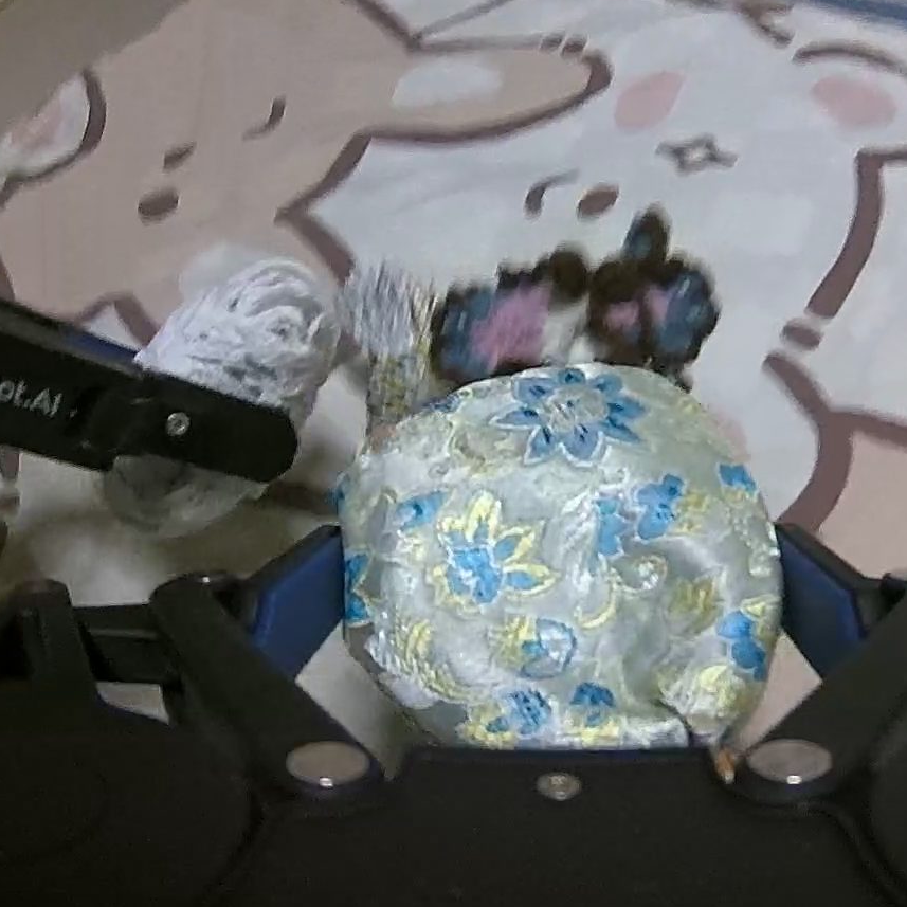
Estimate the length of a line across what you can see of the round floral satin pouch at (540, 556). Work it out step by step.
Actual span ≈ 6.8 cm
Endpoints: (346, 558), (778, 554)
Apparent span = √((778 − 346)² + (558 − 554)²) = 432 px
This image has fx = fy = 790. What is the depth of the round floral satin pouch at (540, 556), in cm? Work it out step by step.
Depth = focal length × actual span ÷ apparent span = 790 × 6.8 ÷ 432 = 12.4 cm
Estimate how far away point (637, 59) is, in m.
0.408
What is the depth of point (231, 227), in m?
0.360
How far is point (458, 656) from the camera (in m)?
0.108
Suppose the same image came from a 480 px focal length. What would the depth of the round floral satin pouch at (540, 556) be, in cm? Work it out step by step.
Depth = focal length × actual span ÷ apparent span = 480 × 6.8 ÷ 432 = 7.6 cm
